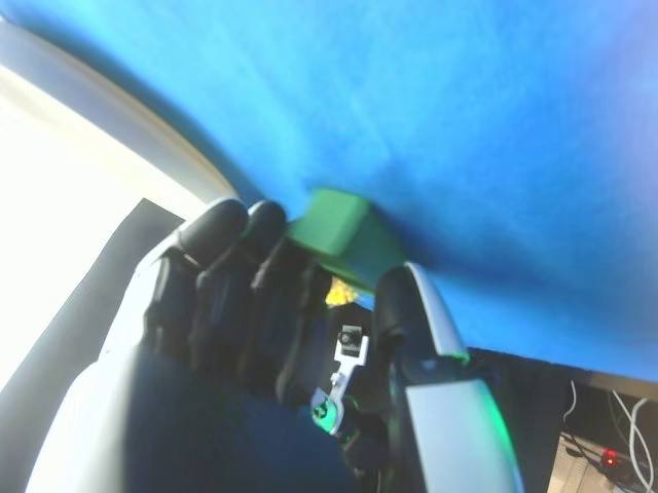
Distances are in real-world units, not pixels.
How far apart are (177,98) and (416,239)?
11.9 cm

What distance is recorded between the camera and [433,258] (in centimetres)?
17.3

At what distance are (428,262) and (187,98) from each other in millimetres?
131

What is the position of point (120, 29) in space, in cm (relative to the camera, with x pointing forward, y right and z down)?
(11.8, -7.5, -8.7)

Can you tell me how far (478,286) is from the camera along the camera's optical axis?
17.8cm

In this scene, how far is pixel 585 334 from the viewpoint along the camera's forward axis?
16.4 centimetres

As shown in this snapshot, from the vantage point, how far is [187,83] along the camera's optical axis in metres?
0.131

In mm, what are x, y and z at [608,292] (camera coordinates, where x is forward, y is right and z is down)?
(120, 94, 4)

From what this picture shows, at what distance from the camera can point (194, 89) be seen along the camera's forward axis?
0.133m

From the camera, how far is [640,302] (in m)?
0.115

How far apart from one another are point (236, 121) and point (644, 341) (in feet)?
0.617

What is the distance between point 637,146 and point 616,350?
13.6 cm

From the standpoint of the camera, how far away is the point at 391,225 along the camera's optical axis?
0.506 ft

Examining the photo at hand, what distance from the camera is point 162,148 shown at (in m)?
0.174

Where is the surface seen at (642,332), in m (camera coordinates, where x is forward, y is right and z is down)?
(0.133, 0.119, 0.021)

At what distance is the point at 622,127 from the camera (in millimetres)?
65

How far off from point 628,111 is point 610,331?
0.388ft
